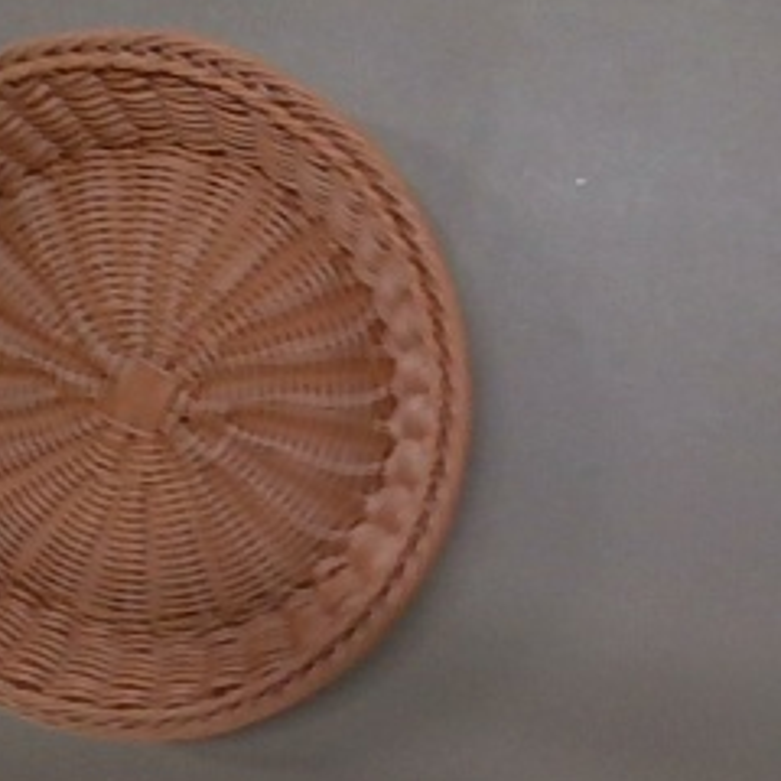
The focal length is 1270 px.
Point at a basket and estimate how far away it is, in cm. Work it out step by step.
Pixel: (135, 362)
Edge pixels: (133, 37), (133, 737)
Apparent size = 737 - 37 = 700 px
True size ≈ 28.9 cm
Distance = focal length · true size / apparent size = 1270 · 28.9 / 700 = 52.4 cm
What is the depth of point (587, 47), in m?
0.53
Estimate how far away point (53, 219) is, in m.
0.56
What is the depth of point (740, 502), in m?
0.56
